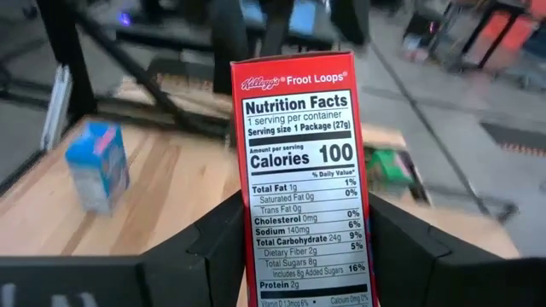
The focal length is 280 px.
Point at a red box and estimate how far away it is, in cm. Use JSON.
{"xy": [300, 149], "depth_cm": 8.8}
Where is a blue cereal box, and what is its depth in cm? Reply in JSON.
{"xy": [95, 152], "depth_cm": 36.2}
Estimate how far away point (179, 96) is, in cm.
69.9
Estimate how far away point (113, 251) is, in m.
0.390
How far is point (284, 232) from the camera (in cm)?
8.8
